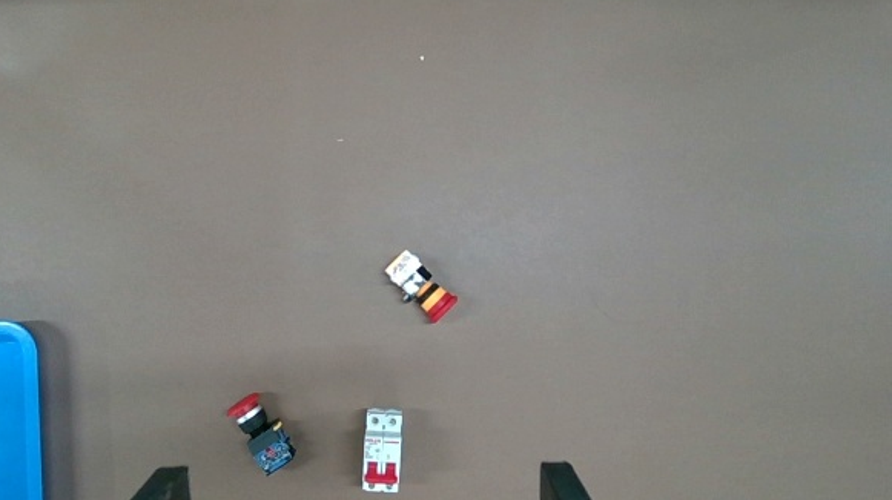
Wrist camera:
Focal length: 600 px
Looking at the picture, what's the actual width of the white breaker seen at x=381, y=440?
0.035 m
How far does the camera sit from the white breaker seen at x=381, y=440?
0.570 m
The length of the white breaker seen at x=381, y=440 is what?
0.076 m
